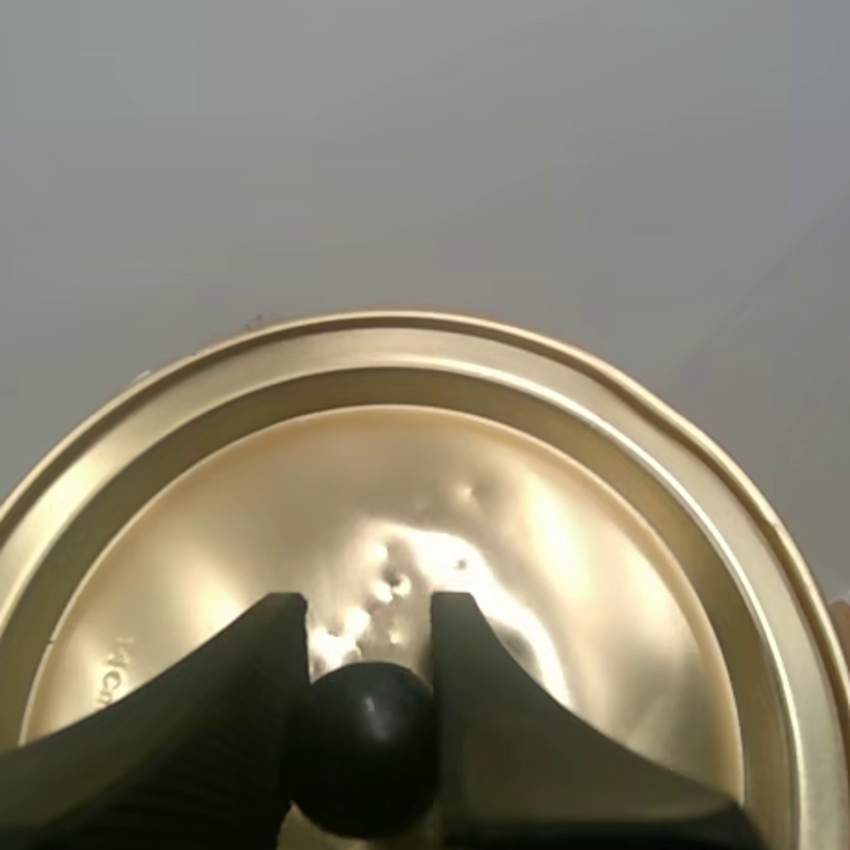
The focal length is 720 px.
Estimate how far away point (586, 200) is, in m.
0.302
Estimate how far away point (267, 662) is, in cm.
10.3
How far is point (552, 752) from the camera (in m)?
0.069
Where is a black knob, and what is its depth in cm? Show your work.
Pixel: (363, 750)
Opposite edges: (350, 836), (374, 662)
Apparent span = √((374 − 350)² + (836 − 662)²) = 176 px
Real span ≈ 2.6 cm
Depth = focal length × real span ÷ apparent span = 720 × 2.6 ÷ 176 = 10.6 cm
